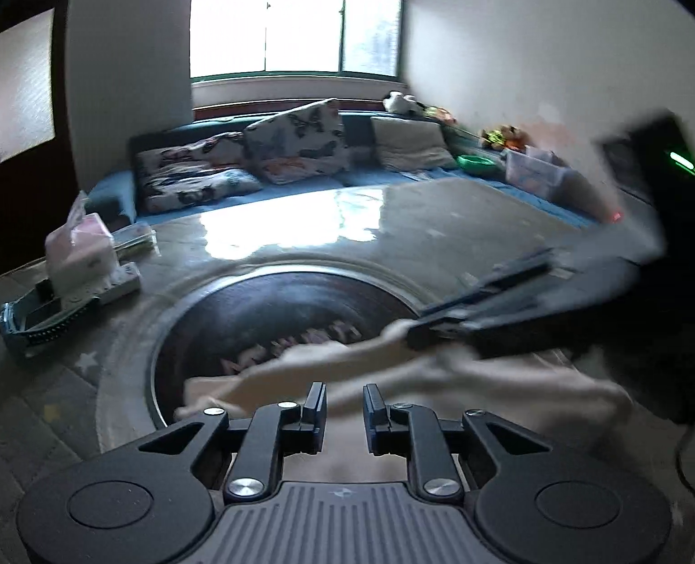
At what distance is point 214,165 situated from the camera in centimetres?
162.6

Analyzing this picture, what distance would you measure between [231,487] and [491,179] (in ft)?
7.608

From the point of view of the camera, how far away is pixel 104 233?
1.078ft

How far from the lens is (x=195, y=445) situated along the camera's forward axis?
0.230ft

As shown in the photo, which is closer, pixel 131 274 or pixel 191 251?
pixel 131 274

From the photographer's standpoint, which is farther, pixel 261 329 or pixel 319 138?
pixel 319 138

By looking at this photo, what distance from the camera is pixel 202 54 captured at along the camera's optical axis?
199.0 cm

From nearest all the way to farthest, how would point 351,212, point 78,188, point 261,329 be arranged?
point 261,329
point 351,212
point 78,188

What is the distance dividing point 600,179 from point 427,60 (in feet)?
6.147

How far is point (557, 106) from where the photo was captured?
5.538 feet

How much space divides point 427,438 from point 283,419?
0.044m

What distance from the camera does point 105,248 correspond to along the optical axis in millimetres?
301

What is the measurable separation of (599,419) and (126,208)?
4.584 ft

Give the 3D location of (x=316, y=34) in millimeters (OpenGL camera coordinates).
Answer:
(-264, 2193, -2336)

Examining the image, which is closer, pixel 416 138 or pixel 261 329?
pixel 261 329

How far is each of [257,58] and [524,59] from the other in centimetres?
204.9

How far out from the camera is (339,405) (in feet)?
0.576

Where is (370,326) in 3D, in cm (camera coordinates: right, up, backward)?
(1.9, -3.8, -28.4)

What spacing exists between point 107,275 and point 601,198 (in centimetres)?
234.0

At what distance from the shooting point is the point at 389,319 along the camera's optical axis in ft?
0.955

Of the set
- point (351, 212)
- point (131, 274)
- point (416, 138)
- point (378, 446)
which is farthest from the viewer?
point (416, 138)

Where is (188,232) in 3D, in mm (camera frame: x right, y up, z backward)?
(-222, 73, -429)

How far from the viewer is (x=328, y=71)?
2.572 meters
